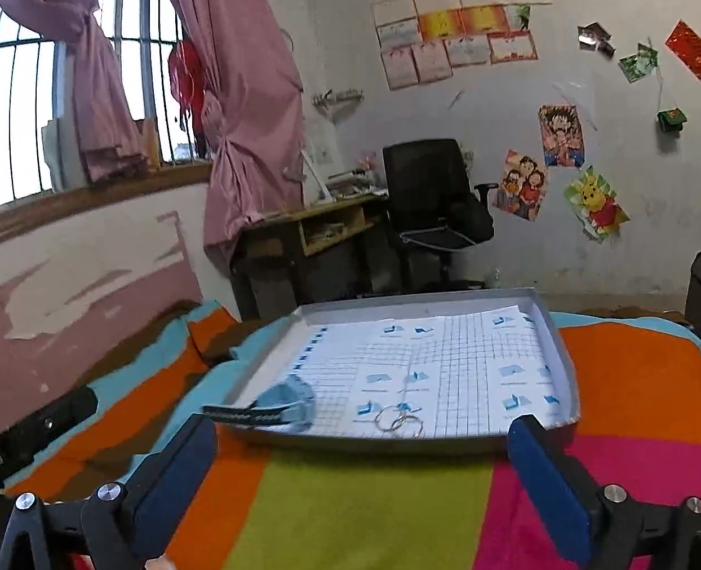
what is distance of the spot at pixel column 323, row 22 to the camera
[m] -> 1.92 m
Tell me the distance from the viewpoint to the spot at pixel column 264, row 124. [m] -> 1.51 m
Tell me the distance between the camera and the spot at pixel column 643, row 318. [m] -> 0.36 m
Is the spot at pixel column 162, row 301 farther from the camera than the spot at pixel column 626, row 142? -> no
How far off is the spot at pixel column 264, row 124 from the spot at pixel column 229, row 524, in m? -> 1.63 m
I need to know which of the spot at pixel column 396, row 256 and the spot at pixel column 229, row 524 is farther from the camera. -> the spot at pixel column 396, row 256
